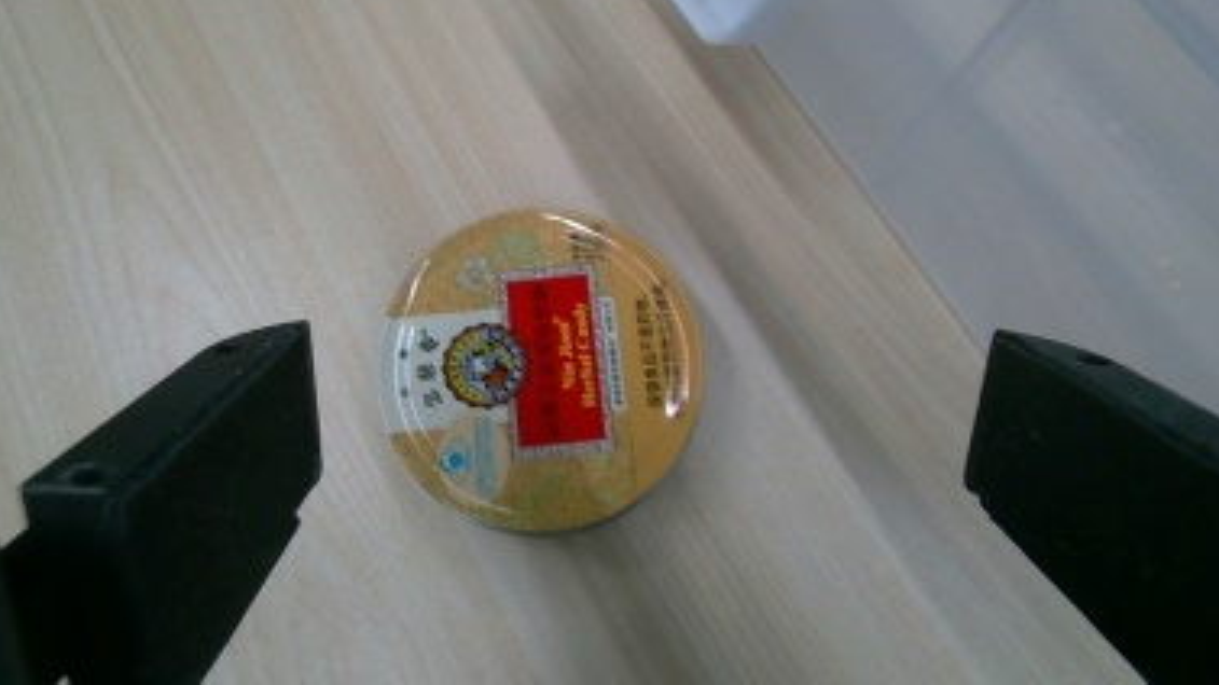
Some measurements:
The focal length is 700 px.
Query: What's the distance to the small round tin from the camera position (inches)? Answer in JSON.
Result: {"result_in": 5.8}
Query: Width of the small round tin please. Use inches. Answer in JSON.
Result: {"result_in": 2.6}
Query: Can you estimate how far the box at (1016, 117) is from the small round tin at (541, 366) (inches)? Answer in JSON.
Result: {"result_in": 5.8}
